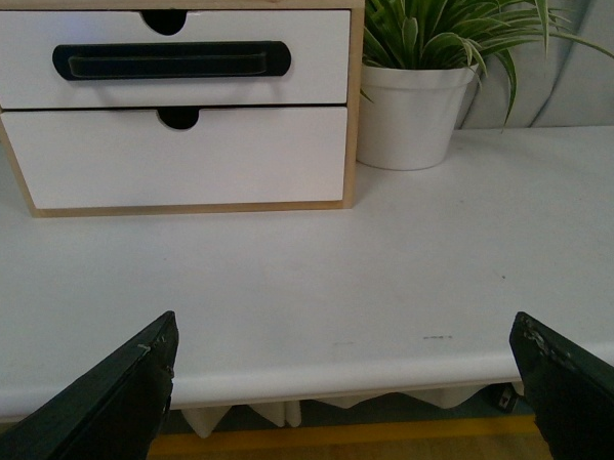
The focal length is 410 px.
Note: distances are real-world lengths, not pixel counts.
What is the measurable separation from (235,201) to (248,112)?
98 millimetres

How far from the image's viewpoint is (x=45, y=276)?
351 millimetres

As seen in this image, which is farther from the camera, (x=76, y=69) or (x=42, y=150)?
(x=42, y=150)

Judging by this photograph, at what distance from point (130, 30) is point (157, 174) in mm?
134

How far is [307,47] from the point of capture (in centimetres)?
36.2

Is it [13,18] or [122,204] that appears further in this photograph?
[122,204]

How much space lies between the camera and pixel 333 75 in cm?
37.6

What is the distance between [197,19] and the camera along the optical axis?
34.5 cm

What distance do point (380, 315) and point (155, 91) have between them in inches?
10.95

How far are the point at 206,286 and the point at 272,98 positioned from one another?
0.598 ft

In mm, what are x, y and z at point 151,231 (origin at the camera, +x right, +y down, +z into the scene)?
(-158, 1, 412)

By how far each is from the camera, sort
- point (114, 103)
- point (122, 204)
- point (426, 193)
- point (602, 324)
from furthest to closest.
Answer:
1. point (426, 193)
2. point (122, 204)
3. point (114, 103)
4. point (602, 324)

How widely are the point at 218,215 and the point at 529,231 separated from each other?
0.327m

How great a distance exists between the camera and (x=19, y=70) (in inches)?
13.84

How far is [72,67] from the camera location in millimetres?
332

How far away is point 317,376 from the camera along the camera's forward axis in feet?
0.881

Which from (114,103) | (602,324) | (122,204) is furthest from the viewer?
(122,204)

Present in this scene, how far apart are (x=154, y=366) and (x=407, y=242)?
345 millimetres

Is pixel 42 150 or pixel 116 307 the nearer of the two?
pixel 116 307

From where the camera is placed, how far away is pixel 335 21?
1.157ft

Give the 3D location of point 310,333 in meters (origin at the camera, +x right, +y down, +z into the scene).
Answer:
(0.002, 0.076, 0.298)

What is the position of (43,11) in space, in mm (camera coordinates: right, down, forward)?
(-218, -181, 333)

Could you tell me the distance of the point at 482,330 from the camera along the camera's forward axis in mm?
302
